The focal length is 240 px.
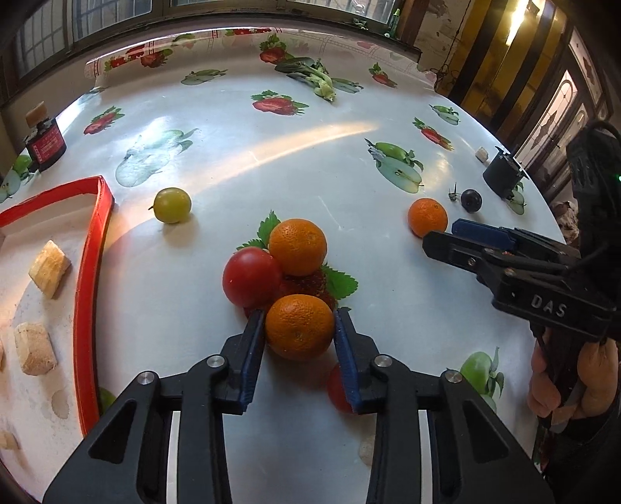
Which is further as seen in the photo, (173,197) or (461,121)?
(461,121)

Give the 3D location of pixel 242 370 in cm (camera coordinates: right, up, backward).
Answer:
(-1.9, -4.0, -7.5)

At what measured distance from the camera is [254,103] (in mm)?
268

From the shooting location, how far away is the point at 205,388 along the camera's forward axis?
63mm

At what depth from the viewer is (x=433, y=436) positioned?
0.173 feet

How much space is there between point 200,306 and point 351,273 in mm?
100

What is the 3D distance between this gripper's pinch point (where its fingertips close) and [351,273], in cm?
5.2

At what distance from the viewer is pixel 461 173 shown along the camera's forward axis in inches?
10.93

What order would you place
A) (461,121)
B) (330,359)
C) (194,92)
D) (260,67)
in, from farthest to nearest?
(461,121) → (260,67) → (194,92) → (330,359)

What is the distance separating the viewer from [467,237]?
16.6cm

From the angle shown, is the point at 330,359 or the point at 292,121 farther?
the point at 292,121

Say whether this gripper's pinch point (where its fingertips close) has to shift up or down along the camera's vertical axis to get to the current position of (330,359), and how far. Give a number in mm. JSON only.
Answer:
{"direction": "down", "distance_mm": 26}

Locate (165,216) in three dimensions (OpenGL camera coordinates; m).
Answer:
(-0.092, 0.026, -0.146)

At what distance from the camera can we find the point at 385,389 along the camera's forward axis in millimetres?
66

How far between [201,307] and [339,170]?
0.169 metres

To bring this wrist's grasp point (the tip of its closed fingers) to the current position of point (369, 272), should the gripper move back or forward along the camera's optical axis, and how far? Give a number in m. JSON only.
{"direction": "forward", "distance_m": 0.032}

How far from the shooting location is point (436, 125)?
14.32 inches

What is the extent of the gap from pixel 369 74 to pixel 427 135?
0.270 m

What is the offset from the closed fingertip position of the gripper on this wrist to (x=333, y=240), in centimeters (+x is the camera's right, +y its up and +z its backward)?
(2.6, 4.5, -4.1)

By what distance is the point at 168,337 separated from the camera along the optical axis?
118 millimetres

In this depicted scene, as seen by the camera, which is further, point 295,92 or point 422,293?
point 295,92

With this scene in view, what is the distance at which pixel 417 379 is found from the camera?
0.230 feet

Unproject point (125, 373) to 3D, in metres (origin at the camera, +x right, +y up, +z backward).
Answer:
(-0.101, -0.070, -0.100)

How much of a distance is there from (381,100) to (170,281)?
450mm

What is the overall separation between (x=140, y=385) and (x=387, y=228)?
19.3cm

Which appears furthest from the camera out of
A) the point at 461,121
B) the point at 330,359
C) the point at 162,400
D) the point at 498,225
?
the point at 461,121

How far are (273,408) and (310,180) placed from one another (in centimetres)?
17.5
